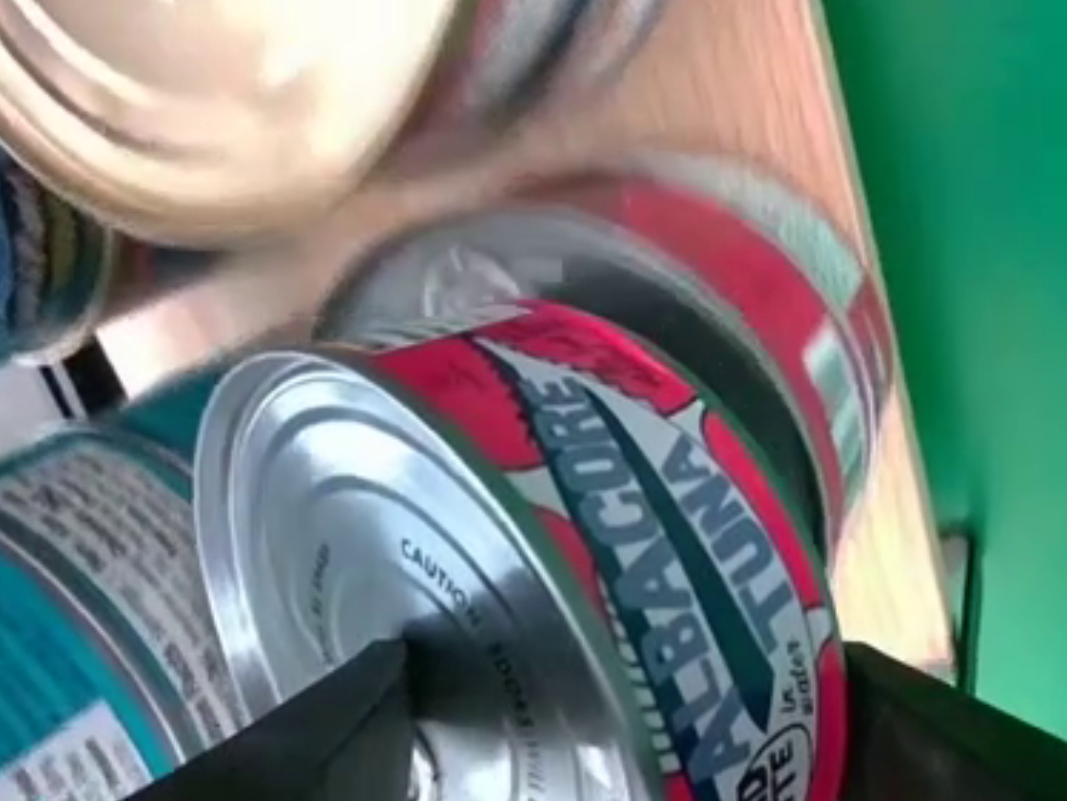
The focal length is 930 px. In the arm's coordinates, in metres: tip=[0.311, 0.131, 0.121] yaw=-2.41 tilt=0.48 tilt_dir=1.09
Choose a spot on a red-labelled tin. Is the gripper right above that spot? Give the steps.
Red-labelled tin: pixel (683, 568)
Spot straight below the gripper: (633, 678)
Offset right in the picture ≈ 0.008 m
Offset up in the picture ≈ 0.024 m
Picture right, in the arm's axes = (cos(yaw), sin(yaw)) = (cos(-2.41), sin(-2.41)) = (-0.744, -0.668)
Picture up, in the arm's axes = (-sin(yaw), cos(yaw)) = (0.668, -0.744)
Move = offset right × picture right + offset up × picture up = 0.008 × (-0.744, -0.668) + 0.024 × (0.668, -0.744) = (0.010, -0.023) m
New position = tip + move = (0.311, 0.131) + (0.010, -0.023) = (0.321, 0.108) m
Distance to move = √(0.010² + (-0.023)²) = 0.025 m
Lined up (within 0.02 m)? 0.025 ≥ 0.02, so no
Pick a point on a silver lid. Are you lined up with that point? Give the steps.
Silver lid: pixel (455, 768)
Spot straight below the gripper: (633, 678)
Offset right in the picture ≈ -0.014 m
Offset up in the picture ≈ -0.005 m
Picture right, in the arm's axes = (cos(yaw), sin(yaw)) = (cos(-2.41), sin(-2.41)) = (-0.744, -0.668)
Picture up, in the arm's axes = (-sin(yaw), cos(yaw)) = (0.668, -0.744)
Move = offset right × picture right + offset up × picture up = -0.014 × (-0.744, -0.668) + (-0.005) × (0.668, -0.744) = (0.007, 0.013) m
New position = tip + move = (0.311, 0.131) + (0.007, 0.013) = (0.318, 0.144) m
Distance to move = √(0.007² + 0.013²) = 0.015 m
Lined up (within 0.02 m)? 0.015 < 0.02, so yes
